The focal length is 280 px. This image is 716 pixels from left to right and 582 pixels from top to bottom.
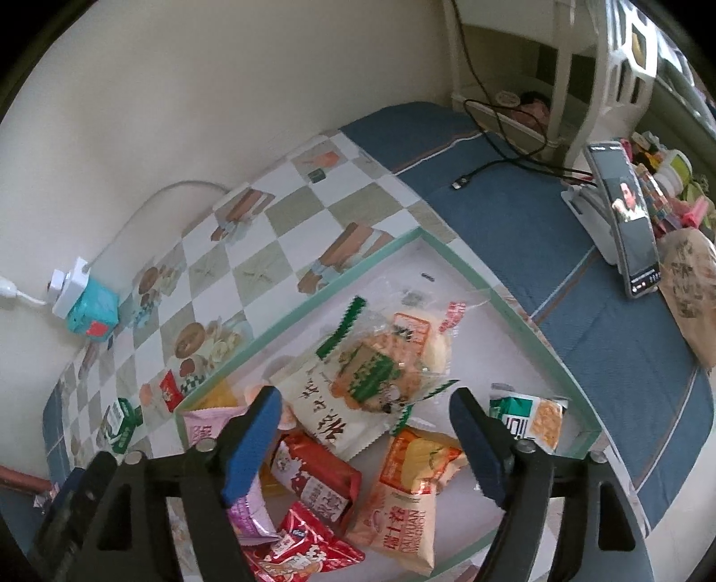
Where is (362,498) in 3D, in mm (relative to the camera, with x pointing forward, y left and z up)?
(161, 0, -127)

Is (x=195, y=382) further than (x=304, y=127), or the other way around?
(x=304, y=127)

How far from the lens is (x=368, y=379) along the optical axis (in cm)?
16.1

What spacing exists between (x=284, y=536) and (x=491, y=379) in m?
0.19

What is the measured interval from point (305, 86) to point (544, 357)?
43.4 cm

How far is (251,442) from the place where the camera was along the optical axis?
0.247 ft

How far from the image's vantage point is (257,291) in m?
0.27

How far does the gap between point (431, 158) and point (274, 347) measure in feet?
0.93

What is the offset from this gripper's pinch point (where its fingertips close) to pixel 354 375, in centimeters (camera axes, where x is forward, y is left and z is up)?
(3.7, 0.6, -0.1)

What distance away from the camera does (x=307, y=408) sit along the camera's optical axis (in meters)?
0.19

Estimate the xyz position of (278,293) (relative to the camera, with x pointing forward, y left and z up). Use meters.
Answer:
(0.261, 0.082, 0.022)

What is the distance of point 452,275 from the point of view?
22.2cm

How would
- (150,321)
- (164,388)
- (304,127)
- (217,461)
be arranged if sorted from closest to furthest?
(217,461)
(164,388)
(150,321)
(304,127)

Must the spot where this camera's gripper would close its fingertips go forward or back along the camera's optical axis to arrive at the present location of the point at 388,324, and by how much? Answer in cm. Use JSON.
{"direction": "forward", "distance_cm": 3.2}

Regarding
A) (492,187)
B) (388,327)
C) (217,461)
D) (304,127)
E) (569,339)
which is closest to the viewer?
(217,461)

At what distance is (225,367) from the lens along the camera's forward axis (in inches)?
8.35

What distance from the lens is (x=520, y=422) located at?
149 millimetres

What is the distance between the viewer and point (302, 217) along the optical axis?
295 mm

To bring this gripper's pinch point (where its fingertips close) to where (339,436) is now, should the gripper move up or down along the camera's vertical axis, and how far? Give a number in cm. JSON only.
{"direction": "down", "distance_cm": 4.7}

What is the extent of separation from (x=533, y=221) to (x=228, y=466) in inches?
12.21

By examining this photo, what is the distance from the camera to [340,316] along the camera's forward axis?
23.6 cm

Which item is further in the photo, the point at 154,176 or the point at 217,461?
the point at 154,176

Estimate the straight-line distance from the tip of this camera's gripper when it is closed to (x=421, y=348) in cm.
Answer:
4.6

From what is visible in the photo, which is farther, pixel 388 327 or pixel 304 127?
pixel 304 127

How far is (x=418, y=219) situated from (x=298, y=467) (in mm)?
242

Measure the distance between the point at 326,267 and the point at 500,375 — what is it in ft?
0.60

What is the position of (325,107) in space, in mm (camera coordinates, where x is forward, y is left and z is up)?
(329, 57, 317)
